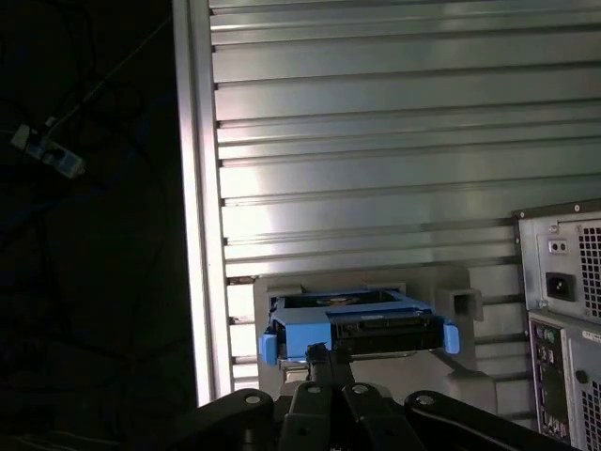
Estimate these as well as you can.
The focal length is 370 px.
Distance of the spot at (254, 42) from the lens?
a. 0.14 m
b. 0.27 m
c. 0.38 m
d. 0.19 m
c. 0.38 m
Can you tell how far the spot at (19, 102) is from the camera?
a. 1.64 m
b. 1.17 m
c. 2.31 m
b. 1.17 m
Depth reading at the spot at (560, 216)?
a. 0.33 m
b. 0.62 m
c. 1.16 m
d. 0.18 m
a. 0.33 m
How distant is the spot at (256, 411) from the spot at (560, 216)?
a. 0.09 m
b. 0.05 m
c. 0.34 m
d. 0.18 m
c. 0.34 m
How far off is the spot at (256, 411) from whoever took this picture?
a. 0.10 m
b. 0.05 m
a. 0.10 m
